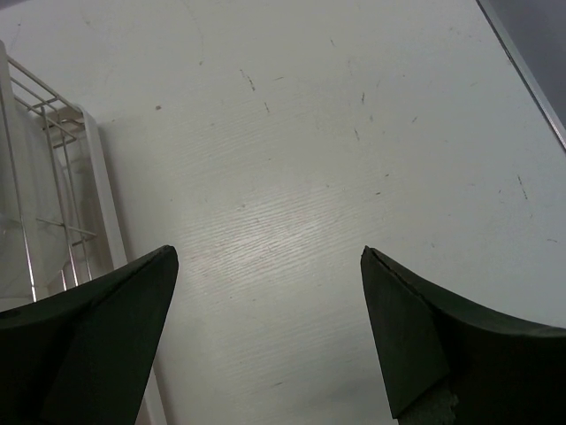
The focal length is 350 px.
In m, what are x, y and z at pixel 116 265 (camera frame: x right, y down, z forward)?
(-0.163, 0.046, 0.336)

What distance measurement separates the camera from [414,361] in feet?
0.299

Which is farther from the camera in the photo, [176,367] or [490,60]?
[490,60]

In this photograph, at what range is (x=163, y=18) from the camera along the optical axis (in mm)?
426

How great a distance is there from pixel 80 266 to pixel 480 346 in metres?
0.385

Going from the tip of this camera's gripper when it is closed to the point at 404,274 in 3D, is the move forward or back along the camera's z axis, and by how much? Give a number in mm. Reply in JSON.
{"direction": "back", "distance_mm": 39}

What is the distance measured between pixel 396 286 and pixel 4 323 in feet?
0.317

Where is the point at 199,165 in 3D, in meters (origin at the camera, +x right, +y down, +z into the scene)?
(-0.092, -0.058, 0.380)

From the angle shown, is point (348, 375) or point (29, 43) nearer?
point (348, 375)

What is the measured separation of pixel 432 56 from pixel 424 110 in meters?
0.067

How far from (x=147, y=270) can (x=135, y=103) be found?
1.142 ft

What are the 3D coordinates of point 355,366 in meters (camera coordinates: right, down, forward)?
(0.067, 0.138, 0.322)

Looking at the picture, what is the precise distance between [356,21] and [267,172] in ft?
0.688

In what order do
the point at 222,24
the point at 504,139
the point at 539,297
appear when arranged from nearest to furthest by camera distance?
1. the point at 539,297
2. the point at 504,139
3. the point at 222,24

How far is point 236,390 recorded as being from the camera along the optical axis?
32.7cm

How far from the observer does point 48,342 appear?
0.068 metres

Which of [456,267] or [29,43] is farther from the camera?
[29,43]

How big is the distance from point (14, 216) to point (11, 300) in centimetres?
5.5

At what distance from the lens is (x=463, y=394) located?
68 mm

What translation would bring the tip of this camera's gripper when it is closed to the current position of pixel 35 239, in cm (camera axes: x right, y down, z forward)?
(-16.1, -0.2, 8.2)

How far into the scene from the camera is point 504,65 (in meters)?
0.372

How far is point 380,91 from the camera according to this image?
0.379m

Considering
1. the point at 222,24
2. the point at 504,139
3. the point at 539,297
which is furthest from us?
the point at 222,24

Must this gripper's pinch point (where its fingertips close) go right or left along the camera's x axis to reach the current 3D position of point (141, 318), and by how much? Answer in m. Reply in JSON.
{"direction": "left", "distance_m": 0.040}

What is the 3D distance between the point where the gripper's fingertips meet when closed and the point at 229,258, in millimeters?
212

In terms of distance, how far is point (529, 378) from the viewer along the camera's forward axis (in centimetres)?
5.3

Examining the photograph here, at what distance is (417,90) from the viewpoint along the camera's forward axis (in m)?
0.375
